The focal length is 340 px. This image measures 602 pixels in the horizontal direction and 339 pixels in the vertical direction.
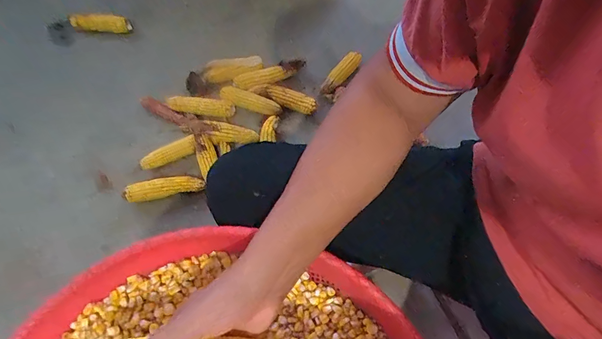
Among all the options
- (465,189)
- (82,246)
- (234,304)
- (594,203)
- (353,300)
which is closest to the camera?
(594,203)

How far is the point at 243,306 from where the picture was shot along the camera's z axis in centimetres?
29.0

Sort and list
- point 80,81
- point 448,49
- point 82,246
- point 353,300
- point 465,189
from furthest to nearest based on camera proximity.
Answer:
point 80,81 > point 82,246 > point 465,189 > point 353,300 > point 448,49

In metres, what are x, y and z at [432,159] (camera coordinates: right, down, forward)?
(0.172, -0.013, 0.440)

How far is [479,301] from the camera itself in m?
0.407

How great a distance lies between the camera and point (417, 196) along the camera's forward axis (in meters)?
0.423

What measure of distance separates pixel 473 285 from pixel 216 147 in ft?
2.242

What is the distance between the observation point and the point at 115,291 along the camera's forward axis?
0.387 metres

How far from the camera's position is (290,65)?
1.021 metres

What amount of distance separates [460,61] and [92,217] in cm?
104.0

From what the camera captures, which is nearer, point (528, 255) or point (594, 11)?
point (594, 11)

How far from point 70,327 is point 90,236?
0.679 m

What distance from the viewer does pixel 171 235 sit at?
37.4 centimetres

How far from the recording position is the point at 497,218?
0.324 metres

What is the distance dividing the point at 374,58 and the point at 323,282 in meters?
0.251

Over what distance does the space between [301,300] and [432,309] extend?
17.89 inches

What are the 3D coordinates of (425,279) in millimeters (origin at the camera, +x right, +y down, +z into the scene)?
(152, 134, 413)

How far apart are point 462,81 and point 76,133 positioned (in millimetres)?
1109

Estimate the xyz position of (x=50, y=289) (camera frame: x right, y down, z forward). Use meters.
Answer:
(-0.681, 0.326, 0.947)

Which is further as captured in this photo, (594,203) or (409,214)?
(409,214)

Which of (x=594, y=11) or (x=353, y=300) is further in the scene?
(x=353, y=300)

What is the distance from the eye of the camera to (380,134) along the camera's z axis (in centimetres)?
32.4

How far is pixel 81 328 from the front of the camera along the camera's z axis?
375 millimetres
